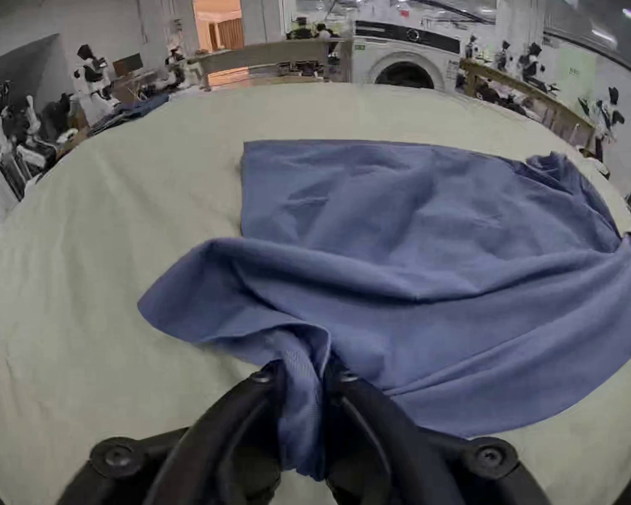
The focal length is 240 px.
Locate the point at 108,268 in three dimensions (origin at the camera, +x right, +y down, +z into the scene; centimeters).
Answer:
(-18.4, 1.3, 16.0)

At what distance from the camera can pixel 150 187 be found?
240mm

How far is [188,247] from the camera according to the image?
175 millimetres

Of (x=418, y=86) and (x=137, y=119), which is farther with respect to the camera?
(x=418, y=86)

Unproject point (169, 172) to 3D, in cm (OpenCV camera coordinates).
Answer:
(-18.5, -10.5, 25.9)

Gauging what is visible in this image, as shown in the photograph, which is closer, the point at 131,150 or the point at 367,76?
the point at 131,150

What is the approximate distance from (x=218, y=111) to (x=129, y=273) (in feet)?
1.46

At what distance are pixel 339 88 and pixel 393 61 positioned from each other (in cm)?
66.2

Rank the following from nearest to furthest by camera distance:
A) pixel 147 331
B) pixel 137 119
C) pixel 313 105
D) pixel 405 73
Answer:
pixel 147 331 < pixel 313 105 < pixel 137 119 < pixel 405 73

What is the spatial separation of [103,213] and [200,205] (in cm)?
14.6

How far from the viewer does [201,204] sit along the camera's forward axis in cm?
21.1

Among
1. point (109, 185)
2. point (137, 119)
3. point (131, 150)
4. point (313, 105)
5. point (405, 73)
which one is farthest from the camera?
point (405, 73)

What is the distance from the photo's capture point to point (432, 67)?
90.4cm

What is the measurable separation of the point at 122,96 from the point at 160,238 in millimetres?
4544

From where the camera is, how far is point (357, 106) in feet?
1.42

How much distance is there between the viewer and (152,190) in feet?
0.77

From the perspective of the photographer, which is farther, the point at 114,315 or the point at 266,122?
the point at 266,122

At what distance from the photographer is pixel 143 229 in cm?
19.1

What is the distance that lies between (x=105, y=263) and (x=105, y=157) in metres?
0.36

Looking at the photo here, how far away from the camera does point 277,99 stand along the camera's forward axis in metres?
0.49

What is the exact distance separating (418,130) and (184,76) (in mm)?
3760

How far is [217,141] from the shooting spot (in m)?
0.31

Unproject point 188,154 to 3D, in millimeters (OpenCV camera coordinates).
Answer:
(-177, -140, 290)
